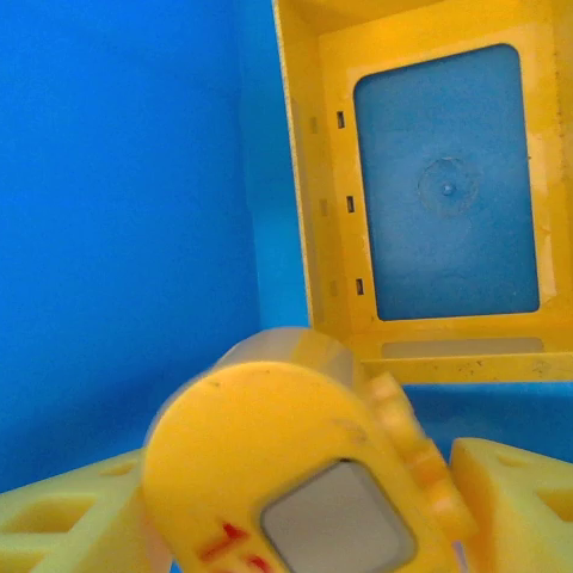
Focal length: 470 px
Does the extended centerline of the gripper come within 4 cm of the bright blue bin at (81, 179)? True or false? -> False
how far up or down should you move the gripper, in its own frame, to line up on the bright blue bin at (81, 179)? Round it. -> Up: 5 cm
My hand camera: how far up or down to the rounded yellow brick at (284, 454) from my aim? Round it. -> Up: 2 cm
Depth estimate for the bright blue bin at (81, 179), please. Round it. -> ~10 cm
